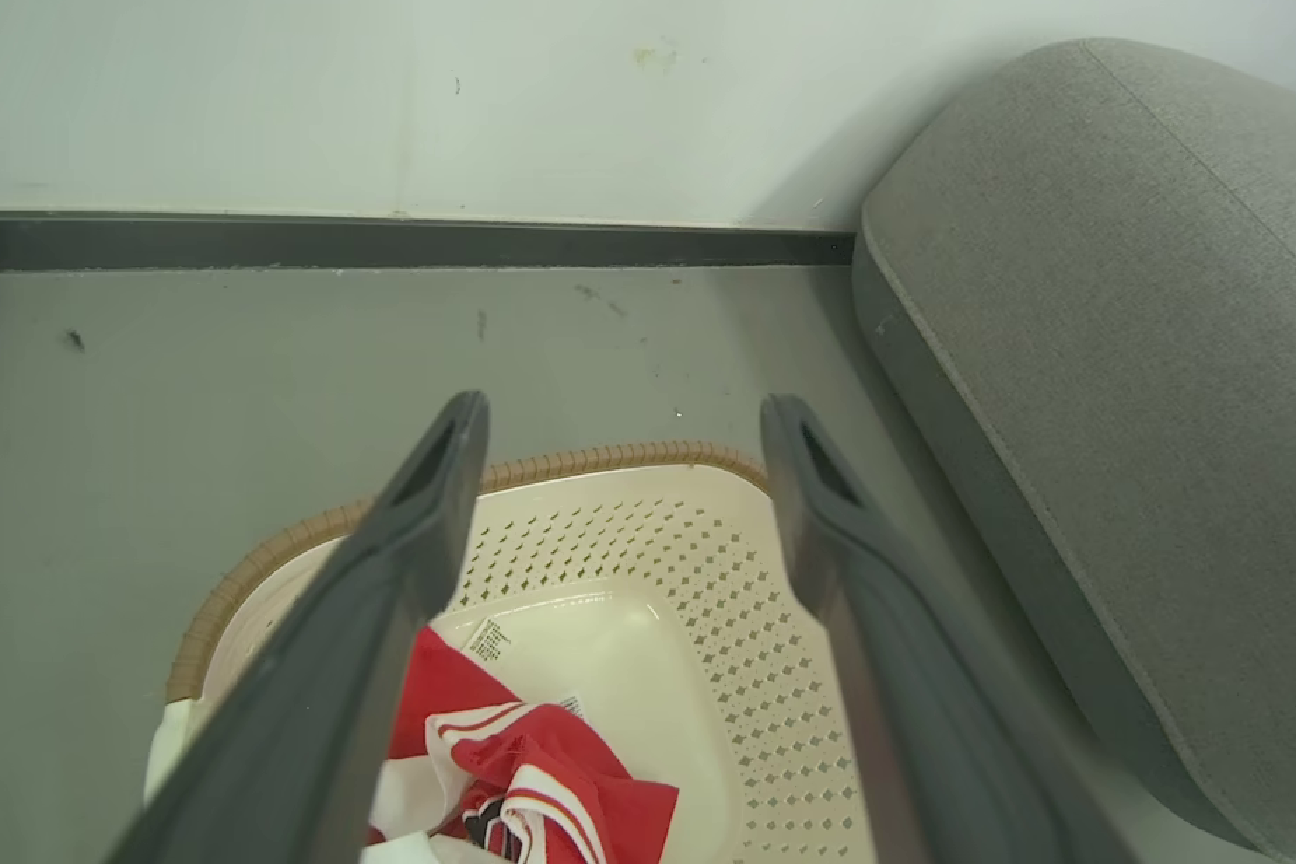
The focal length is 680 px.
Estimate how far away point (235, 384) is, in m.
0.447
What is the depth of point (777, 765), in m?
0.386
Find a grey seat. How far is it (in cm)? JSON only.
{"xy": [1179, 326], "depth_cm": 41.0}
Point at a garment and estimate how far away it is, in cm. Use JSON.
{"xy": [507, 777], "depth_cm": 30.6}
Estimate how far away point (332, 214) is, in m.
0.482
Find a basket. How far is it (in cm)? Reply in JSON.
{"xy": [626, 607], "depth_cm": 45.7}
